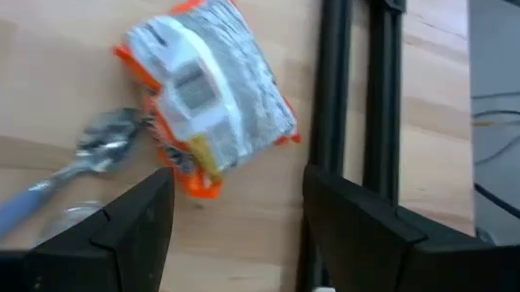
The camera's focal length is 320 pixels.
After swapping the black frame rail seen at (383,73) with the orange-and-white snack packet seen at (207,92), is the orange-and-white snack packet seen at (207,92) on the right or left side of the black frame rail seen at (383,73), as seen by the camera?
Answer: Right.
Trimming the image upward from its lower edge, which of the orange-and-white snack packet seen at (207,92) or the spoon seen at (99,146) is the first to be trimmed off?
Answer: The spoon.
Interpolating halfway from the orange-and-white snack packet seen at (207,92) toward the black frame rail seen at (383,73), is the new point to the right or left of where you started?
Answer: Right.
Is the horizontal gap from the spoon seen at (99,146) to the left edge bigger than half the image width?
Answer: No.
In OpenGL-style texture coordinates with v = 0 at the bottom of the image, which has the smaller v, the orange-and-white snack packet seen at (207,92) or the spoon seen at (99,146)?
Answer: The spoon.
